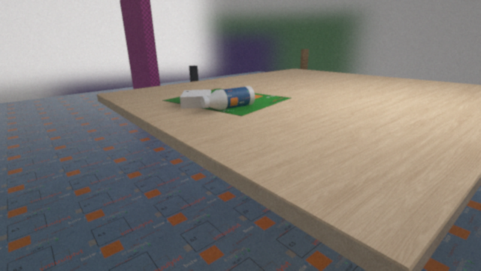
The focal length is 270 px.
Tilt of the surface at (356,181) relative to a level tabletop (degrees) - 0 deg
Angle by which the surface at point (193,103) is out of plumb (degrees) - 0 deg
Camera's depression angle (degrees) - 20 deg
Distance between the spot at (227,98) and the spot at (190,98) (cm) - 11.2 cm
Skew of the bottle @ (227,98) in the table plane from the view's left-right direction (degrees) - 32 deg
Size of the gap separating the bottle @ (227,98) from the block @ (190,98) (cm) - 1.1 cm
